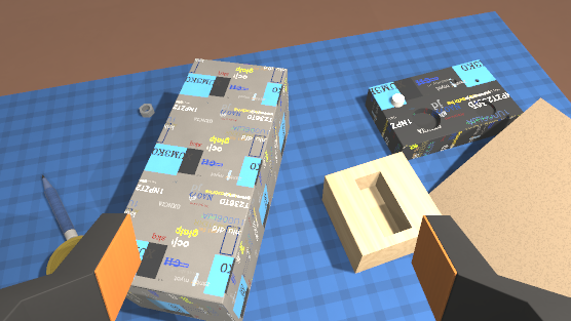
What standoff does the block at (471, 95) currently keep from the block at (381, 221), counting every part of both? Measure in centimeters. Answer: 2.1
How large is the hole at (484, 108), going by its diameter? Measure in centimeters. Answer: 2.5
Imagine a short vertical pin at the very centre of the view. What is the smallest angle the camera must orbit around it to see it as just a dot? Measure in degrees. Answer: 34
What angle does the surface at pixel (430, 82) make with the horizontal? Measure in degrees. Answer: 0
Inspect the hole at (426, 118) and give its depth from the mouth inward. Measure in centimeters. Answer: 0.9
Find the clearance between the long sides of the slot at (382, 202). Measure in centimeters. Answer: 2.8
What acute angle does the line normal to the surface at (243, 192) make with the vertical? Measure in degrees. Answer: 0
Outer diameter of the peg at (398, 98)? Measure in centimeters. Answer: 1.4
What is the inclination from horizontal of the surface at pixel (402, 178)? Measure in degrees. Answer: 0
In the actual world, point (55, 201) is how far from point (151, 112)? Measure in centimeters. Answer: 15.3
